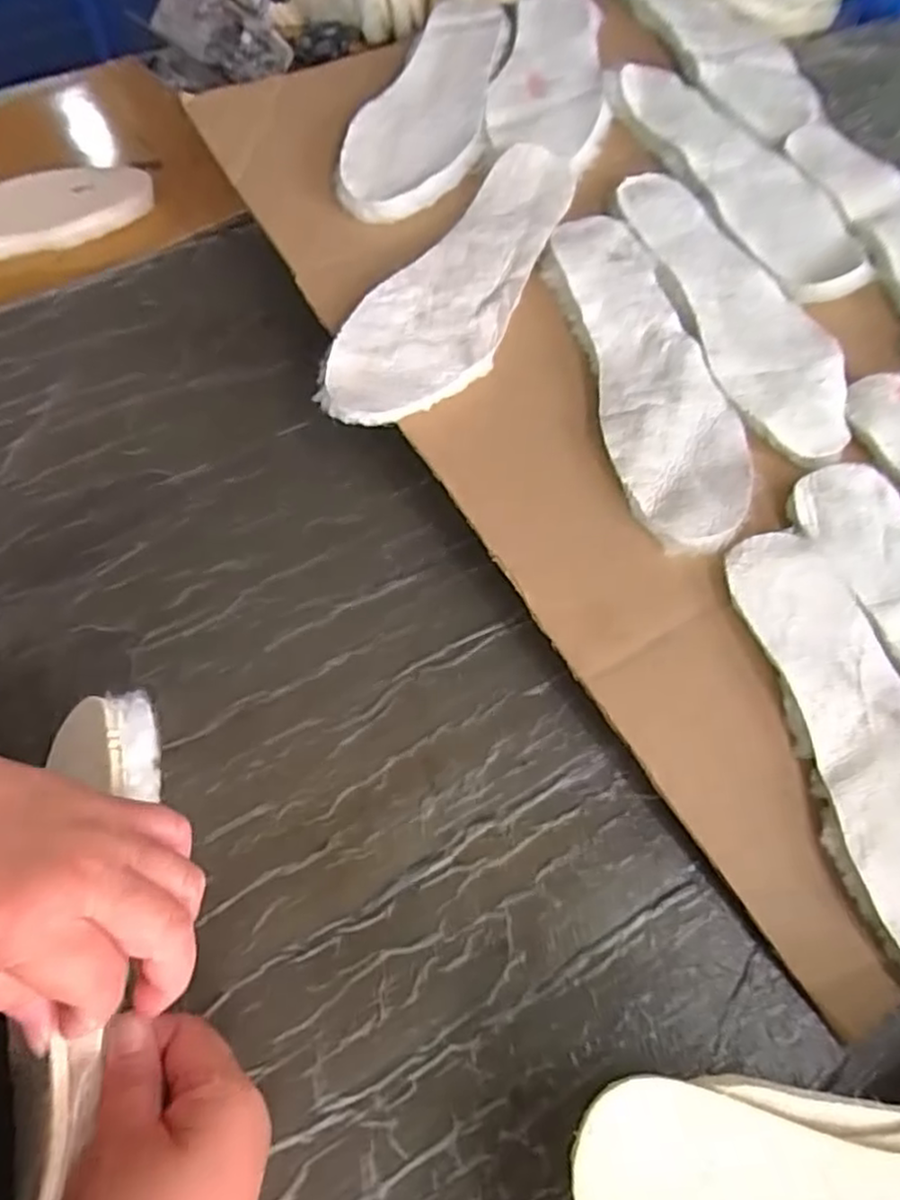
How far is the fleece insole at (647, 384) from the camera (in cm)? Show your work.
Opposite edges: (578, 220), (723, 548)
Actual size ≈ 24.8 cm
Apparent size = √((723 - 578)² + (548 - 220)²) = 359 px
Focal length ≈ 710 px
Depth = focal length × actual size / apparent size = 710 × 24.8 / 359 = 49.0 cm
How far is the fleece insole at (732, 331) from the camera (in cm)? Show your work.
Opposite edges: (615, 202), (850, 442)
Actual size ≈ 24.6 cm
Apparent size = √((850 - 615)² + (442 - 202)²) = 336 px
Depth = focal length × actual size / apparent size = 710 × 24.6 / 336 = 52.0 cm
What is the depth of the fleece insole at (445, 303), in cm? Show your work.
Opposite edges: (573, 171), (332, 418)
Actual size ≈ 24.9 cm
Apparent size = √((573 - 332)² + (418 - 171)²) = 345 px
Depth = focal length × actual size / apparent size = 710 × 24.9 / 345 = 51.2 cm
